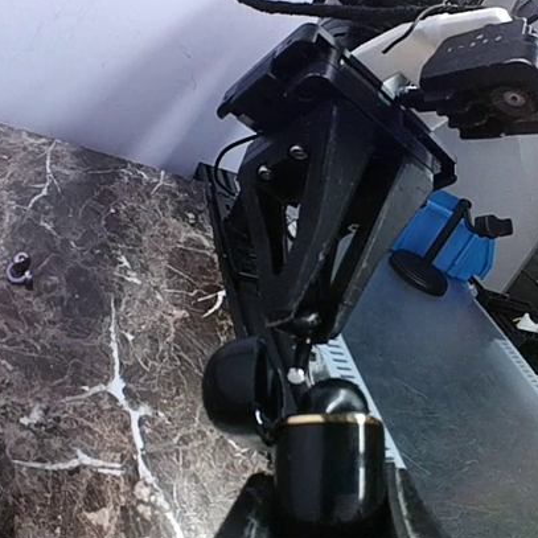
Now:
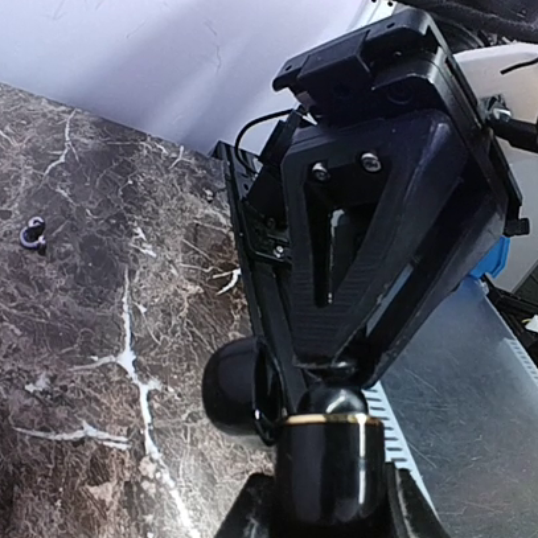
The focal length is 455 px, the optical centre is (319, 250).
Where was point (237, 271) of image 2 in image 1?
[222, 293]
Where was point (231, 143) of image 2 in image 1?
[212, 163]
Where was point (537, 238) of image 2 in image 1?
[524, 236]
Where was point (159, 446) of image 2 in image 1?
[152, 470]
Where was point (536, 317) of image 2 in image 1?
[526, 316]
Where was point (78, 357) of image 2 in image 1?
[69, 388]
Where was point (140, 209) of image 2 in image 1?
[123, 237]
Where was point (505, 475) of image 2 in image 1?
[500, 476]
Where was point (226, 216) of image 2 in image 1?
[209, 238]
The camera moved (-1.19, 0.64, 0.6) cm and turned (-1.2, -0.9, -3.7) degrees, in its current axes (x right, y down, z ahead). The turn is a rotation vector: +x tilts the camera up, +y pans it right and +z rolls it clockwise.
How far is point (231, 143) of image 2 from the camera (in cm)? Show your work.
Match in image 1: (212, 163)
Lens distortion: small
With the camera's turn undone = (212, 163) rotated by (1.2, 0.9, 3.7) degrees = (225, 147)
Disparity in x = 225 - 231 = -6 px, too small to triangulate
Estimated depth: about 73.0 cm
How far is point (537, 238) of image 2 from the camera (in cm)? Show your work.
Match in image 1: (524, 236)
Lens distortion: too large to triangulate
Estimated depth: about 137.1 cm
